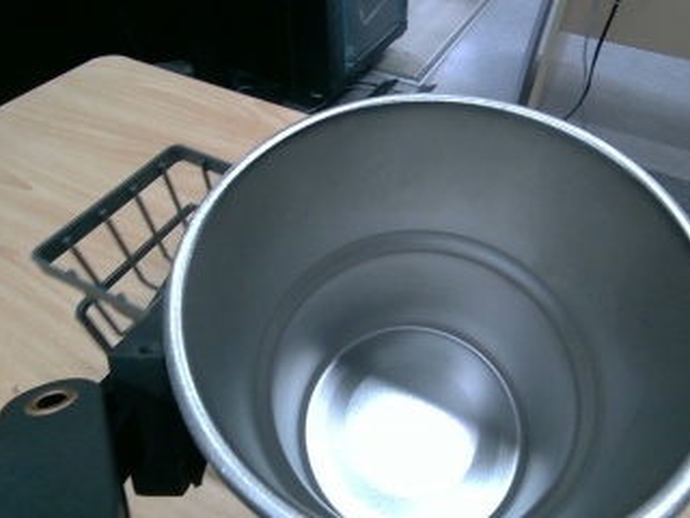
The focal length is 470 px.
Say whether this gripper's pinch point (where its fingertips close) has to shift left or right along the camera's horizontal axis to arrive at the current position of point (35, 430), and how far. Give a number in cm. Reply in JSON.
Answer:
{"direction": "left", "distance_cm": 5.6}

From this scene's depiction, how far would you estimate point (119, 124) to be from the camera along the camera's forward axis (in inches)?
17.96

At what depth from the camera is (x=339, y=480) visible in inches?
4.09

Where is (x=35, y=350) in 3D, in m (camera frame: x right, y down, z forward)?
(-0.186, 0.056, 0.299)

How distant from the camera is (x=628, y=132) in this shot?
5.290ft

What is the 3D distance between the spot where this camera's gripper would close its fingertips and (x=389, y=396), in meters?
0.030

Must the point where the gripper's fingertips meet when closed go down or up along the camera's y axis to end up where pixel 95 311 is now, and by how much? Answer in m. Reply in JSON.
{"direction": "down", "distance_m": 0.028}

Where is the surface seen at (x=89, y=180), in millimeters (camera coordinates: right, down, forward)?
(-209, -65, 404)

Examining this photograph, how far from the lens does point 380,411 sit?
116mm

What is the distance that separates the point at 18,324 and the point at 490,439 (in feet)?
1.032

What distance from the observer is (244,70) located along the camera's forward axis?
64.80 inches

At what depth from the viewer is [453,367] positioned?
12.1 centimetres

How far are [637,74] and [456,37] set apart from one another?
0.796 meters

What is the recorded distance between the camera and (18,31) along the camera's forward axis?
118.7cm

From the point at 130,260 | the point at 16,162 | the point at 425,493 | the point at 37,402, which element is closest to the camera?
the point at 37,402

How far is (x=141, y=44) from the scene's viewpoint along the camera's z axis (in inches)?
57.74

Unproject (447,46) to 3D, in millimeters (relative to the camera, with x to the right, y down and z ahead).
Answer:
(460, -948, 2053)

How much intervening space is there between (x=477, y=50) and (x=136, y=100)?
190.4 centimetres

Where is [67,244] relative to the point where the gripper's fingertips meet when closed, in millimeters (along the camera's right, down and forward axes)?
(-140, -13, 106)

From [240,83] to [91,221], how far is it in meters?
1.574

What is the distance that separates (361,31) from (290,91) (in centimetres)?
33.6

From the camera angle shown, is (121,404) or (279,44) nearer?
(121,404)

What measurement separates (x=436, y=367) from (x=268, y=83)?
1685 mm

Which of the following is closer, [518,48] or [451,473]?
[451,473]

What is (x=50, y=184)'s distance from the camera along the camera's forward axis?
1.315 ft

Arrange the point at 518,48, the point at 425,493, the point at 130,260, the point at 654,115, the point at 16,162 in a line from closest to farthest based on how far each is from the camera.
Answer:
the point at 425,493 < the point at 130,260 < the point at 16,162 < the point at 654,115 < the point at 518,48

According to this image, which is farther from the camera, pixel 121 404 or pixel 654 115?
pixel 654 115
